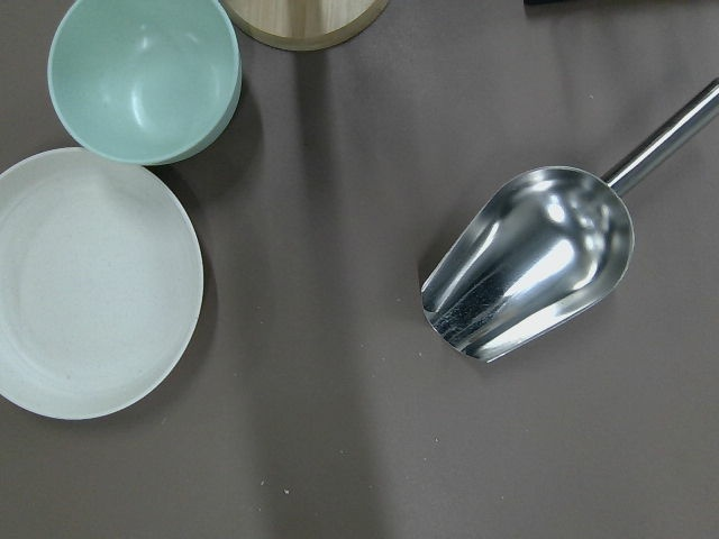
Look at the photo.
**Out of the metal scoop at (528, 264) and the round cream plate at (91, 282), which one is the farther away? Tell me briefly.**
The round cream plate, I'd say.

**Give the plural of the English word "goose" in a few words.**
The plural is "geese"

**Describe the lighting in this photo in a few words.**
Dim, with soft shadows

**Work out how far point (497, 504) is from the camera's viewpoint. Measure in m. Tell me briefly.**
0.372 m.

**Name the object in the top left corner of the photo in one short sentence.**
It is a pale green bowl.

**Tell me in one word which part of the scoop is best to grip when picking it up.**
Handle

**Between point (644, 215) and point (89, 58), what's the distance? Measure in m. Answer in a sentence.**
I'd say 0.413 m.

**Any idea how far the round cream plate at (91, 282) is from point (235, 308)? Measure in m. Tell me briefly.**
Just about 0.116 m.

